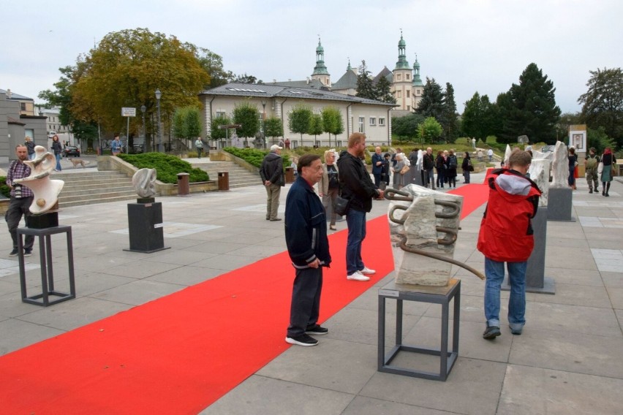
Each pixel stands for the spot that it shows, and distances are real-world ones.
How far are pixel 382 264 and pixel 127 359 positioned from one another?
442 centimetres

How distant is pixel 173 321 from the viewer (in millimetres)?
5480

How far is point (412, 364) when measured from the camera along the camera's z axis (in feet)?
14.2

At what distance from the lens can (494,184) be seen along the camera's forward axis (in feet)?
15.4

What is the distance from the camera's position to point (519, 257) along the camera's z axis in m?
4.62

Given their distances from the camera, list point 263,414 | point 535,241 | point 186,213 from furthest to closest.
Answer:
1. point 186,213
2. point 535,241
3. point 263,414

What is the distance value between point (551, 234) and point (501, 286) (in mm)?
4851

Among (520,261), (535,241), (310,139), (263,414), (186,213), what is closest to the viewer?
(263,414)

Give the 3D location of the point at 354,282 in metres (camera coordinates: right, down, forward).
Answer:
(0.57, 1.00, 6.93)

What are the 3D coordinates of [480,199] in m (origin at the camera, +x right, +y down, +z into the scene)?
(5.82, -0.26, 17.94)

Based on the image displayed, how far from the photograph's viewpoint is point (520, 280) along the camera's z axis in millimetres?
4785

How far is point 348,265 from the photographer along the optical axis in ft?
23.2

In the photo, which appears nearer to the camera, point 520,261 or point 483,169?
point 520,261

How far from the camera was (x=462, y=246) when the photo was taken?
374 inches

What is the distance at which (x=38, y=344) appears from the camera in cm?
488

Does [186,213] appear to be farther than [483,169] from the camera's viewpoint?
No

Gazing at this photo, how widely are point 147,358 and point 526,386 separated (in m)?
3.07

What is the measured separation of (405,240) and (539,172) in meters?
4.00

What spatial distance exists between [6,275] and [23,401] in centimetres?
450

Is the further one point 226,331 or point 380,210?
point 380,210

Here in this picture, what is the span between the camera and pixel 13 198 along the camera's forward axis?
8508 mm

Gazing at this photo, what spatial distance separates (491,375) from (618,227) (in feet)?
30.1

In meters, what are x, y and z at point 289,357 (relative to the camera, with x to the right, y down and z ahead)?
(-0.18, 1.29, 4.47)
